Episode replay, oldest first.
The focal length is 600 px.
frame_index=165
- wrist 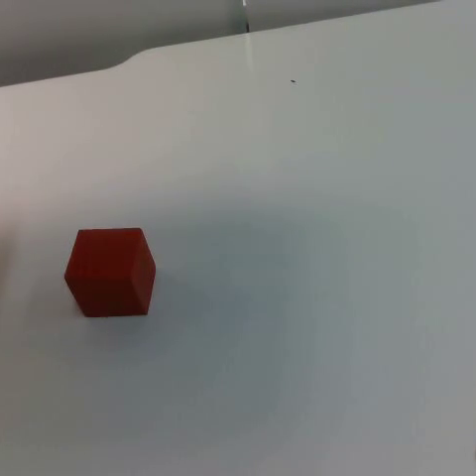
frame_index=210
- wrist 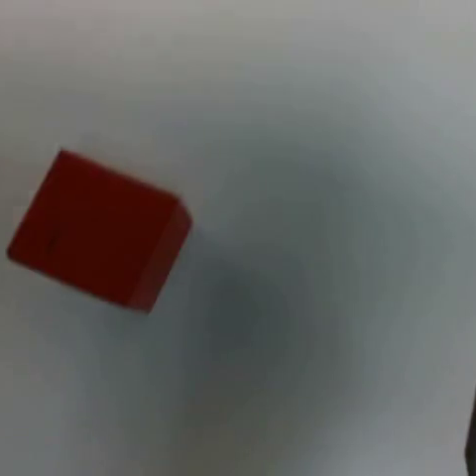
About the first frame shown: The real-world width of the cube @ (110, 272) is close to 0.074 m.
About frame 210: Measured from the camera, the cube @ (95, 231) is 0.236 m away.
